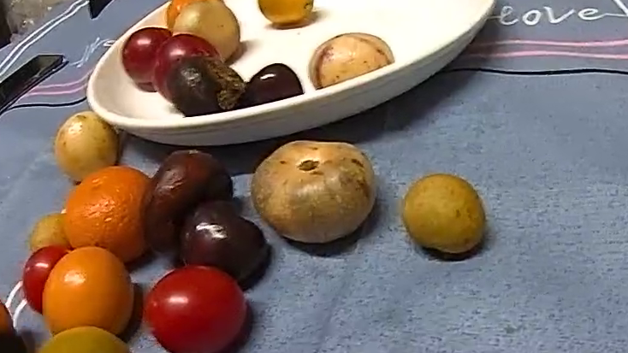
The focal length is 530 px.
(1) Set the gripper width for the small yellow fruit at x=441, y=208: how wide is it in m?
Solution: That'd be about 0.027 m.
